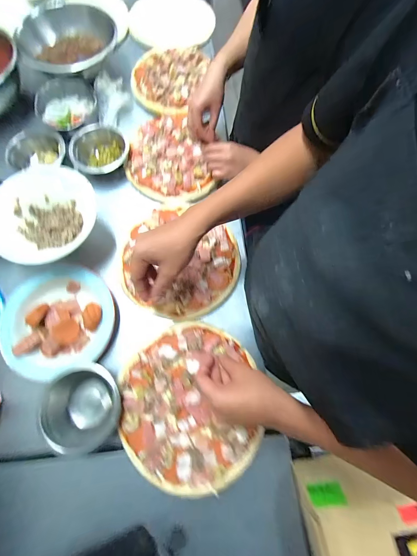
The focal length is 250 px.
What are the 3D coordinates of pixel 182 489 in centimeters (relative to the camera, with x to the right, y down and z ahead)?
(-4.1, 31.7, 39.6)

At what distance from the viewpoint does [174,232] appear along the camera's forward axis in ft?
1.156

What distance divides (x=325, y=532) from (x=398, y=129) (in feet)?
1.600

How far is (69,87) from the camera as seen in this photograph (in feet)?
1.931

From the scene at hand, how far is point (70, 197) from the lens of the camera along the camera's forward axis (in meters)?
0.499

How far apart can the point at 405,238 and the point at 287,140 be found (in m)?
0.251

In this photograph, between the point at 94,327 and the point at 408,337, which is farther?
the point at 94,327

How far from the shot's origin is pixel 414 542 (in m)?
0.375

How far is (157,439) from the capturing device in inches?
16.24

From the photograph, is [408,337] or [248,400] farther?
[248,400]

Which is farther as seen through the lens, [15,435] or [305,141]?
[15,435]

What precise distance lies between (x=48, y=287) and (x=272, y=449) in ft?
1.670

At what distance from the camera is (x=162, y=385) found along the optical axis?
444 millimetres

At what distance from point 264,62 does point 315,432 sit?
1.836 feet

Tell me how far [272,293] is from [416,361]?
0.165m

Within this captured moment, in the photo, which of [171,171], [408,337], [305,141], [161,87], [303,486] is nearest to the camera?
[408,337]

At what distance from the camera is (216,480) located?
395mm

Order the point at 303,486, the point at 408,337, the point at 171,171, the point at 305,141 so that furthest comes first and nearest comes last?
1. the point at 171,171
2. the point at 303,486
3. the point at 305,141
4. the point at 408,337

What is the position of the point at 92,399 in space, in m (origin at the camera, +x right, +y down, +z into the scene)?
(-0.214, 0.221, 0.465)

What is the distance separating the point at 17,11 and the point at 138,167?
0.802 metres

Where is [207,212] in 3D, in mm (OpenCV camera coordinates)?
(-3, -95, 354)

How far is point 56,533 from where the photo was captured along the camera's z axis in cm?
41.1

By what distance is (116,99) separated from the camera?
630mm
